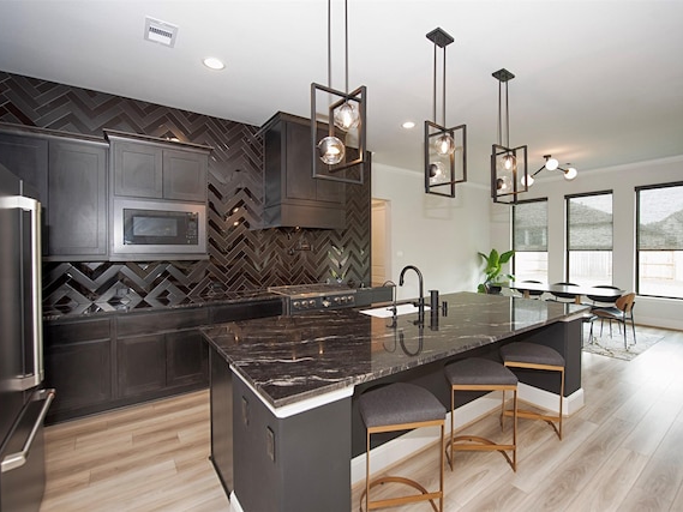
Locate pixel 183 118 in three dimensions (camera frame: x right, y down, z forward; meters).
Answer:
(-1.70, -1.48, 3.76)

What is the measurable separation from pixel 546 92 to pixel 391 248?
330 cm

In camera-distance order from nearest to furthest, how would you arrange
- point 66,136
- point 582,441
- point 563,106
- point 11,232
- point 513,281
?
point 11,232
point 582,441
point 66,136
point 563,106
point 513,281

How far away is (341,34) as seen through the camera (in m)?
2.42

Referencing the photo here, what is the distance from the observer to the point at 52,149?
291 cm

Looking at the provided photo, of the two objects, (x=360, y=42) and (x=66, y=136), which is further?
(x=66, y=136)

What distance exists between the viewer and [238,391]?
1.66m

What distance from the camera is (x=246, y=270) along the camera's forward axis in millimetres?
4155

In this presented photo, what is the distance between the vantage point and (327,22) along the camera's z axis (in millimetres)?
2320

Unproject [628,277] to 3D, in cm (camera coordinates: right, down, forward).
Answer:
(511, 39, 607)

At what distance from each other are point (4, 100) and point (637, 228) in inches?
342

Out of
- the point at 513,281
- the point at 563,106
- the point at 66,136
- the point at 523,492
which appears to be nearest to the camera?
the point at 523,492

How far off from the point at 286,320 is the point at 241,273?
1992mm

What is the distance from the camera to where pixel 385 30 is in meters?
2.37

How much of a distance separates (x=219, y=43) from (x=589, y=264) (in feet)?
23.7

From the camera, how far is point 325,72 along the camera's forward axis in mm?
2961

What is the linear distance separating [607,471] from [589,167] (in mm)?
5801

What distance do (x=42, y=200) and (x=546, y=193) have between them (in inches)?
317

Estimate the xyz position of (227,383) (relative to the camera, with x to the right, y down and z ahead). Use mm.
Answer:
(-616, 689, 1884)

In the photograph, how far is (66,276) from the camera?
10.4ft

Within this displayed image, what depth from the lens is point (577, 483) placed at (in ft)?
6.63

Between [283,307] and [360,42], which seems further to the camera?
[283,307]

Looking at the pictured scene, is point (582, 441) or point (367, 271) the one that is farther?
point (367, 271)
